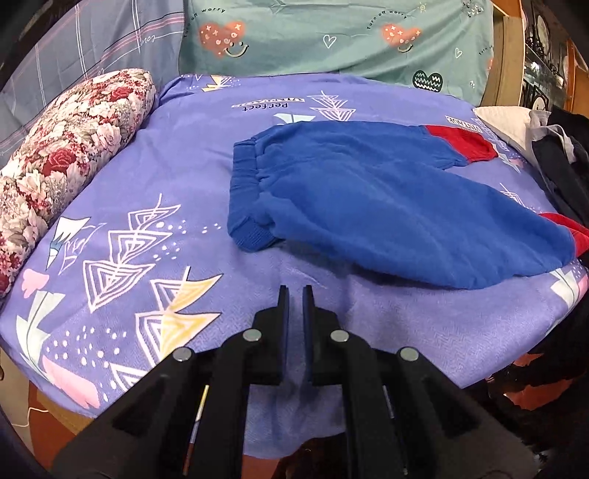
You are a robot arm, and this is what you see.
> What depth does the camera see point <253, 231> at in centimeters?
~17.6 centimetres
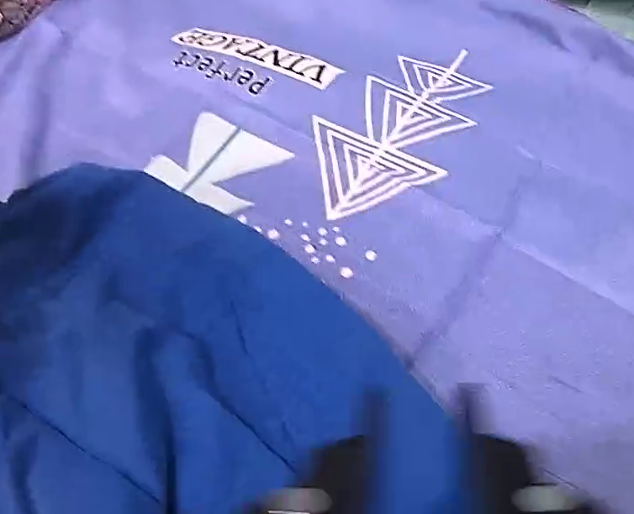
> What depth does the camera see point <181, 144> at in centimeters?
~38.0 centimetres
